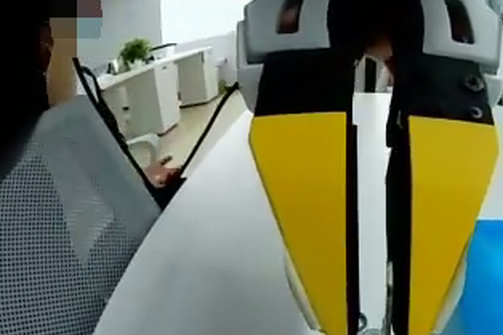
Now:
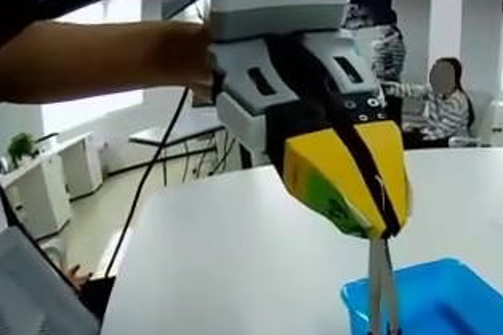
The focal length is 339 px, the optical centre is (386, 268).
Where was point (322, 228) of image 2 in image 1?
hidden
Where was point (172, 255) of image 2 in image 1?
hidden
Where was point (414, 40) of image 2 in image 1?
out of view
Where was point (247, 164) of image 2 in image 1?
[370, 88]
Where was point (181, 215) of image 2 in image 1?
hidden
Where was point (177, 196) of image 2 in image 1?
hidden
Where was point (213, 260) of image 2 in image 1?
hidden
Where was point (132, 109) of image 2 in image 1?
hidden
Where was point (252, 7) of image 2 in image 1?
moved
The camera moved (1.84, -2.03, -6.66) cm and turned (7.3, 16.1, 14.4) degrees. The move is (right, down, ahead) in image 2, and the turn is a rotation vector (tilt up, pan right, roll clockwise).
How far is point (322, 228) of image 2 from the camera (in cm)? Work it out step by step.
Same point in image 1: hidden, so can't triangulate
Estimated depth ≈ 48.8 cm
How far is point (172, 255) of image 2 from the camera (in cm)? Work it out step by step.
Same point in image 1: hidden, so can't triangulate
Estimated depth ≈ 40.9 cm
